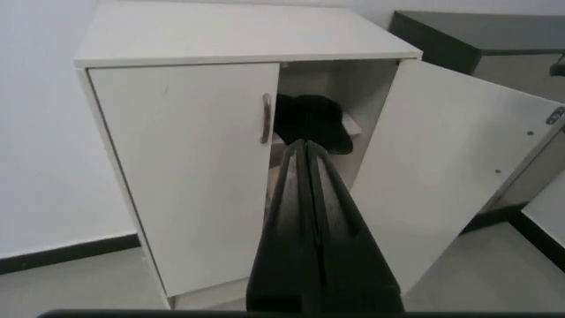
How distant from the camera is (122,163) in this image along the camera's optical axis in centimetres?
43.9

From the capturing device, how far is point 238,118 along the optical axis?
0.461 meters

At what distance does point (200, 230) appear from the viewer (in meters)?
0.614

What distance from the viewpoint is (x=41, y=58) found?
0.581 meters

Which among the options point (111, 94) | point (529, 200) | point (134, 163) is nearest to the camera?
point (111, 94)

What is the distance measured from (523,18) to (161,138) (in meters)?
1.067

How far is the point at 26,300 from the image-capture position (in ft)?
2.820

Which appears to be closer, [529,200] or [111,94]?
[111,94]

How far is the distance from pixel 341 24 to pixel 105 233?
0.940m

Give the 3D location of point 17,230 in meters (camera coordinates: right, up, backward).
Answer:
(-0.769, -0.201, -0.832)

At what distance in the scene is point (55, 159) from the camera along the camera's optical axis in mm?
726

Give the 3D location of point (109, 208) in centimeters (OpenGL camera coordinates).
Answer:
(-52.9, -14.6, -87.9)

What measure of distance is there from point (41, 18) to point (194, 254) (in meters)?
0.560

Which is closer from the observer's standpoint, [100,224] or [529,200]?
[100,224]

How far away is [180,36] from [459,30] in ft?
2.016

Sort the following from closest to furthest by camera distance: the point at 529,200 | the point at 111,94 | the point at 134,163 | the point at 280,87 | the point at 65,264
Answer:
the point at 111,94 < the point at 134,163 < the point at 280,87 < the point at 65,264 < the point at 529,200

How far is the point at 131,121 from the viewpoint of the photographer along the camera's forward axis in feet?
1.317

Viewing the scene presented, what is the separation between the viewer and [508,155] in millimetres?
494

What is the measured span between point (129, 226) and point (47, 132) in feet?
1.300

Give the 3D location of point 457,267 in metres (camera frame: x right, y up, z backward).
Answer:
(0.697, -0.418, -1.124)

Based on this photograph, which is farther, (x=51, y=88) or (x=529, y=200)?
(x=529, y=200)

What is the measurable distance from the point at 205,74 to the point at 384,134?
0.391 meters

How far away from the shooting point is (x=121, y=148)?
0.422 meters
